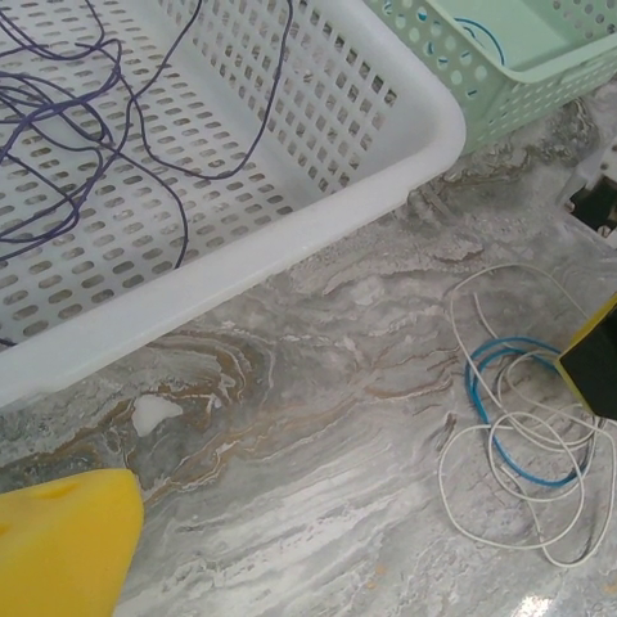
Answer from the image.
Would a 41 centimetres advance of the TCP along its approach vector fall short of the white basket at 365,125? Write 1 for yes and 0 for no.
Answer: 0
To line the hand up with the white basket at 365,125, how far left or right, and how far up or down? (in centimeters)
Answer: 0.8 centimetres left, 4.5 centimetres up
